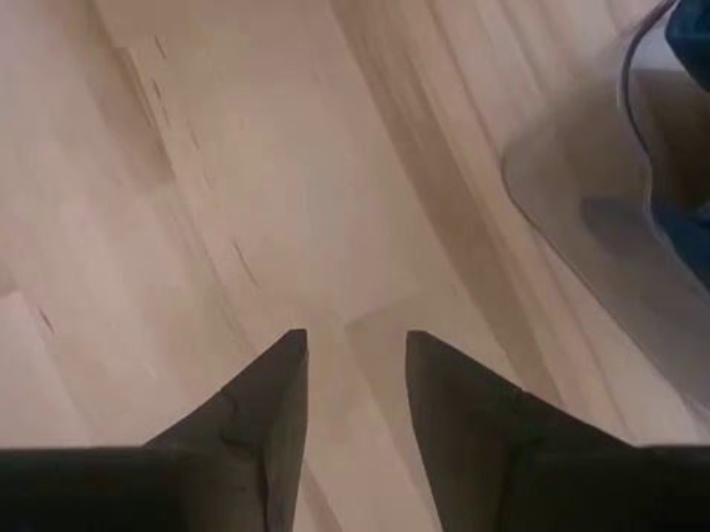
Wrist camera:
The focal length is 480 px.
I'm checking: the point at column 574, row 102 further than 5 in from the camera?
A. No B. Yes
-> B. Yes
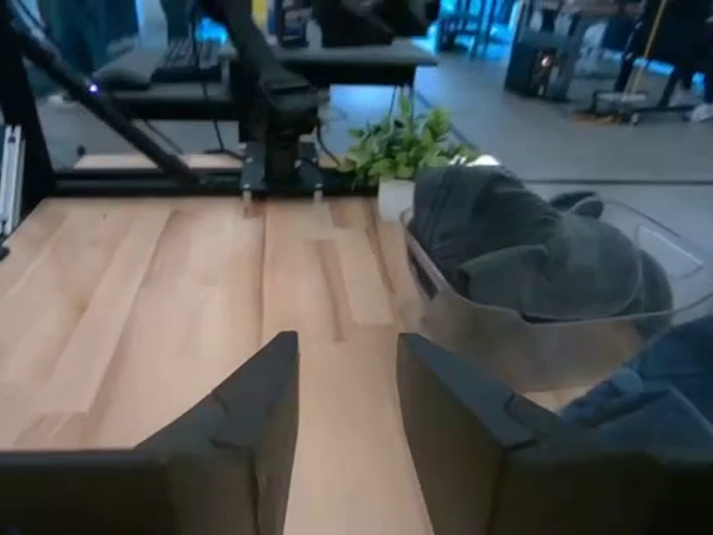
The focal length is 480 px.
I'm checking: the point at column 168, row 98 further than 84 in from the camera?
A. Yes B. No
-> B. No
